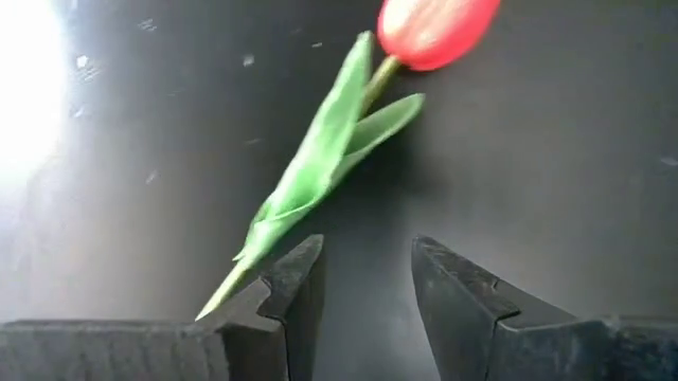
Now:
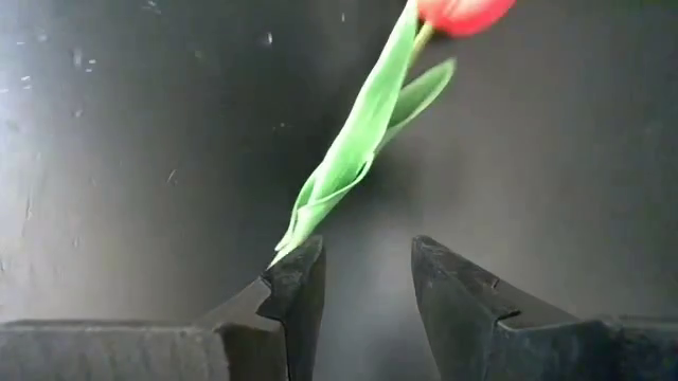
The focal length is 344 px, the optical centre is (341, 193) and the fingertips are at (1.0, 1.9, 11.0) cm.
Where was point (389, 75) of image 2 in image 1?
[340, 111]
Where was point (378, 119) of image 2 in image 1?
[332, 148]
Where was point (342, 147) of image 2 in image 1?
[298, 172]
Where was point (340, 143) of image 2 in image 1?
[296, 168]
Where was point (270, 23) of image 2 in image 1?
[250, 47]
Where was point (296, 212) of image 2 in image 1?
[253, 226]
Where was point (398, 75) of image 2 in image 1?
[350, 111]
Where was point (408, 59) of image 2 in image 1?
[364, 95]
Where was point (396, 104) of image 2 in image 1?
[352, 135]
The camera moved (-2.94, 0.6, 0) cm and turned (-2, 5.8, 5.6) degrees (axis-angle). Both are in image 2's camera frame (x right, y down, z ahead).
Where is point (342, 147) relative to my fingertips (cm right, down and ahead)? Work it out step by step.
In image 1: (298, 172)
Lens distortion: small
With the camera's turn undone = (298, 172) rotated by (2, -5.8, -5.6) degrees = (259, 166)
Parallax in x = 259 - 342 = -83 px
Pixels from centre = 259 - 341 = -82 px
Depth = (focal length · move right - pixels from centre · move ahead) / parallax = (344 · (-2.94) - (-82) · 0) / (-83) = (-1011.36 - 0) / (-83) = -1011.36 / (-83) = 12.2 cm
Right of the camera = (x - centre x) · depth / focal length = (342 - 341) · 12.2 / 344 = 0.0 cm
Down from the camera = (y - centre y) · depth / focal length = (147 - 193) · 12.2 / 344 = -1.6 cm
From the fingertips = (right, down, depth) - fingertips = (0.0, -1.6, 12.2) - (1.0, 1.9, 11.0) = (-1.0, -3.5, 1.2) cm
Between the fingers? no
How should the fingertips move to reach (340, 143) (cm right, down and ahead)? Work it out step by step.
In image 1: (296, 168)
Lens distortion: small
With the camera's turn undone = (296, 168) rotated by (2, -5.8, -5.6) degrees = (257, 162)
Parallax in x = 257 - 340 = -83 px
Pixels from centre = 257 - 341 = -84 px
Depth = (focal length · move right - pixels from centre · move ahead) / parallax = (344 · (-2.94) - (-84) · 0) / (-83) = (-1011.36 - 0) / (-83) = -1011.36 / (-83) = 12.2 cm
Right of the camera = (x - centre x) · depth / focal length = (340 - 341) · 12.2 / 344 = 0.0 cm
Down from the camera = (y - centre y) · depth / focal length = (143 - 193) · 12.2 / 344 = -1.8 cm
From the fingertips = (right, down, depth) - fingertips = (0.0, -1.8, 12.2) - (1.0, 1.9, 11.0) = (-1.0, -3.7, 1.2) cm
Between the fingers? no
